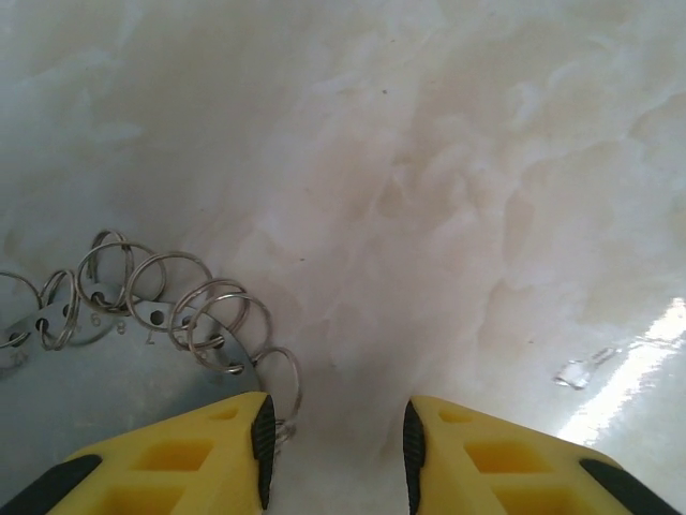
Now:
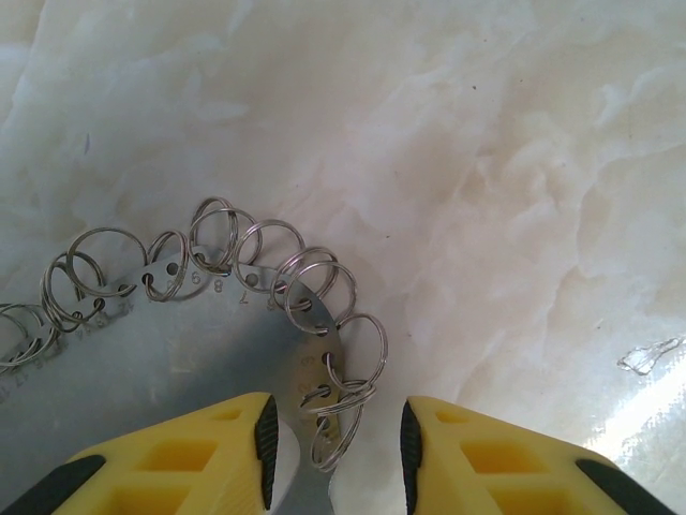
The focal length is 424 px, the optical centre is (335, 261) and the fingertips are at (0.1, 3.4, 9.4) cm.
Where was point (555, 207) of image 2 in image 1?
[477, 216]
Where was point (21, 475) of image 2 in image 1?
out of view
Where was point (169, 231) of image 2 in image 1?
[61, 270]
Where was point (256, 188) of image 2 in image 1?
[156, 216]
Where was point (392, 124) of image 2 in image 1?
[300, 137]
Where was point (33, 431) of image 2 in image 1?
out of view
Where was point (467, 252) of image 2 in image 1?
[388, 270]
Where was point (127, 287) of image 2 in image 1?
[19, 335]
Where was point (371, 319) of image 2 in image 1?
[286, 353]
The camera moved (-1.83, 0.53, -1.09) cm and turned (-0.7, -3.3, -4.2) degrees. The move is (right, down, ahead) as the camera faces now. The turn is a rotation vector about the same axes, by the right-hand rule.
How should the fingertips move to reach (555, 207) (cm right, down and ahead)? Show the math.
Same point in image 1: (477, 216)
Lens distortion: small
Corrected for the turn = (477, 216) rotated by (0.7, 3.3, 4.2) degrees = (508, 221)
Parallax in x = 508 - 555 = -47 px
Pixels from centre = 508 - 335 = 173 px
Depth = (focal length * move right - pixels from centre * move ahead) / parallax = (424 * (-1.83) - 173 * (-1.09)) / (-47) = (-775.92 - (-188.57)) / (-47) = -587.35 / (-47) = 12.5 cm
Right of the camera = (x - centre x) * depth / focal length = (555 - 335) * 12.5 / 424 = 6.5 cm
Down from the camera = (y - centre y) * depth / focal length = (207 - 261) * 12.5 / 424 = -1.6 cm
From the fingertips = (right, down, depth) - fingertips = (6.5, -1.6, 12.5) - (0.1, 3.4, 9.4) = (6.4, -5.0, 3.1) cm
Between the fingers? no
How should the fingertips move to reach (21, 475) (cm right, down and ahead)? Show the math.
Same point in image 1: out of view, so can't triangulate
Depth by eye ≈ 14.3 cm
Right of the camera ≈ -10.8 cm
Down from the camera ≈ 7.4 cm
From the fingertips = (right, down, depth) - fingertips = (-10.8, 7.4, 14.3) - (0.1, 3.4, 9.4) = (-10.9, 4.0, 4.9) cm
Between the fingers? no
